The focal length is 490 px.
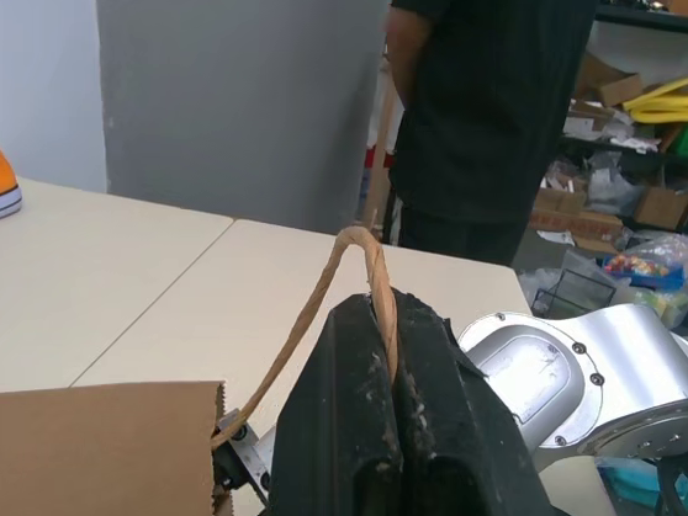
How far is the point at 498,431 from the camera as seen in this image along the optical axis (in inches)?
2.45

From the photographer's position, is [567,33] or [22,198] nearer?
[22,198]

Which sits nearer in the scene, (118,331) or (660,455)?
(660,455)

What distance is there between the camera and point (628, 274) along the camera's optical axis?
5.788 feet

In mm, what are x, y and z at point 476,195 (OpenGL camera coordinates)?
(250, 119, -927)

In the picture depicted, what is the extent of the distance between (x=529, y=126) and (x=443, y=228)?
242mm

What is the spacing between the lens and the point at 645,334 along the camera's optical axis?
0.21 metres

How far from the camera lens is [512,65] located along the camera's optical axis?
85.0cm

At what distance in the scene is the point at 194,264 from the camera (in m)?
0.55

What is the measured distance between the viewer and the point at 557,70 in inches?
35.03

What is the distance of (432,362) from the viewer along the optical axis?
6.7cm

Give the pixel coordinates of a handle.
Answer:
[305,322]

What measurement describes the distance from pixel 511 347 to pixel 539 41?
81.8 centimetres

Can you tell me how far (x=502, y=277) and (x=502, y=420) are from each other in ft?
1.94

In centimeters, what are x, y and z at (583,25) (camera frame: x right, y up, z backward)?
(43.8, 42.7, -89.7)

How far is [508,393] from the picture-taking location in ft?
0.60

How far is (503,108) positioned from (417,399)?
2.948 feet

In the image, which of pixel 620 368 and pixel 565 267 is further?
pixel 565 267
